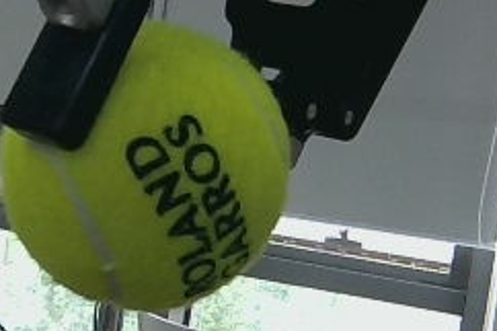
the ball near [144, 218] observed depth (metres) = 0.208
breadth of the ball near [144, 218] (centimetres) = 6.7
